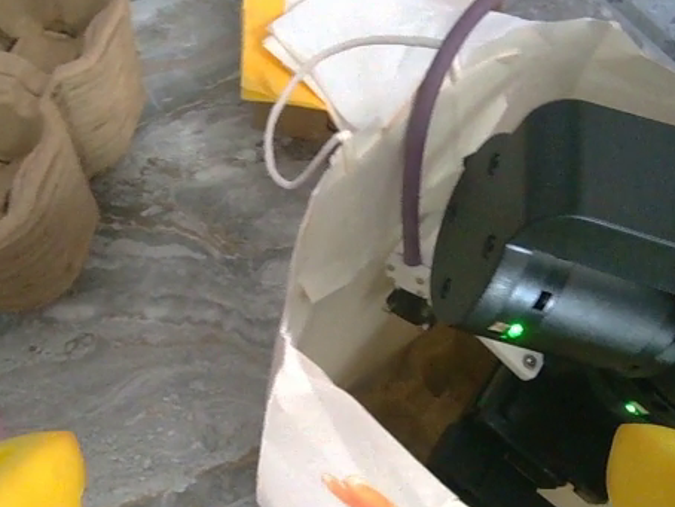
Q1. Suppose a hand presses on the camera-view left side of the brown cup carrier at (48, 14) and shoves it sideways; will the brown cup carrier go toward the gripper or away from the gripper?
A1. toward the gripper

Q2. To bring the brown cup carrier and the gripper together by moving only the gripper, which way should it go in the camera view: right or left?
A2. left

